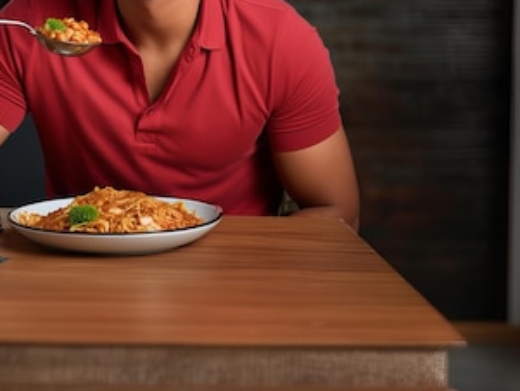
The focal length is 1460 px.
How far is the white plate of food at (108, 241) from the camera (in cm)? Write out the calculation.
Edge pixels: (8, 222), (221, 219)
Actual size parallel to the image plane ≈ 29.1 cm
Apparent size = √((221 - 8)² + (222 - 219)²) = 213 px
Distance from the camera = focal length × actual size / apparent size = 1460 × 29.1 / 213 = 199.5 cm
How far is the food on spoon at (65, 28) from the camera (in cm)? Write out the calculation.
Edge pixels: (37, 29), (100, 36)
Actual size parallel to the image plane ≈ 10.2 cm
Apparent size = √((100 - 37)² + (36 - 29)²) = 63 px
Distance from the camera = focal length × actual size / apparent size = 1460 × 10.2 / 63 = 236.4 cm
